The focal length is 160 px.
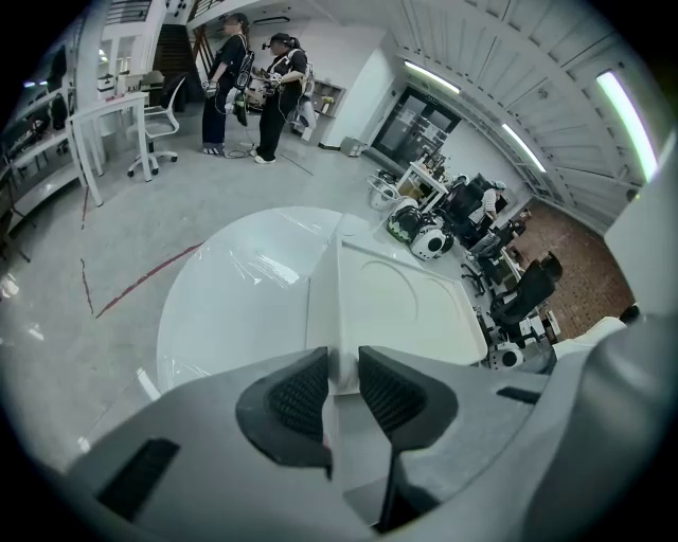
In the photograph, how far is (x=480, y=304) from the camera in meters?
2.13

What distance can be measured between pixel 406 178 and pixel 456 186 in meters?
1.46

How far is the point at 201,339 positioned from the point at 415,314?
8.66 inches

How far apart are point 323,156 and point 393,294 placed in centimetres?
330.8

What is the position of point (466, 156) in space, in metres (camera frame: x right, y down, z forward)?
(3.643, -3.299, 3.344)

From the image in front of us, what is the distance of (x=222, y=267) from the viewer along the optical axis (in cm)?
17.7

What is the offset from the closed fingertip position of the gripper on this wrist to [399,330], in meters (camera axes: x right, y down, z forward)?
(0.045, 0.002, 0.024)

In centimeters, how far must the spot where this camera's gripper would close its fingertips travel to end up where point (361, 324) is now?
2.0

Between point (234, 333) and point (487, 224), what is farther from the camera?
point (487, 224)

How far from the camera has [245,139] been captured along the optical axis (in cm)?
183.3

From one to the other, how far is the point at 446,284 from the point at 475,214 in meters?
3.23

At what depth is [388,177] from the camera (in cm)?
209.6

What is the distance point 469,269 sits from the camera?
2.41 meters

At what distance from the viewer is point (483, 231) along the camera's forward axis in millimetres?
3420

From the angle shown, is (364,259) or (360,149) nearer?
(364,259)

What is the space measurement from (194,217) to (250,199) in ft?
1.61

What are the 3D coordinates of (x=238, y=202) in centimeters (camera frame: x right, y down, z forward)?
(-84.8, -55.9, 114.9)

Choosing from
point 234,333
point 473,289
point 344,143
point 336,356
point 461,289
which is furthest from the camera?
point 344,143

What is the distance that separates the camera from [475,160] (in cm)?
326.1

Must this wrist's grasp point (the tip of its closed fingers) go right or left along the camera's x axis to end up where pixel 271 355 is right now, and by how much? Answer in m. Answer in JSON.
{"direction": "left", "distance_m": 0.082}

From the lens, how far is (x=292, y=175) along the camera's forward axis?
1.75 meters

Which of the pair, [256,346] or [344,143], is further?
[344,143]

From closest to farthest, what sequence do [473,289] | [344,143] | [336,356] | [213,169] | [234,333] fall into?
[336,356] < [234,333] < [213,169] < [473,289] < [344,143]

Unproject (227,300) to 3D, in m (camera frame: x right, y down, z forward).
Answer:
(-0.131, 0.035, 0.161)

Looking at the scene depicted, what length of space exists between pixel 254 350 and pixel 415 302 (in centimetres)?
17.6

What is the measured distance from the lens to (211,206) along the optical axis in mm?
1003

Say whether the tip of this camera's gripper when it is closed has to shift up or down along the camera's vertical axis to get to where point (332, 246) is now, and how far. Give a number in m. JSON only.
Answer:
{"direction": "up", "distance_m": 0.075}
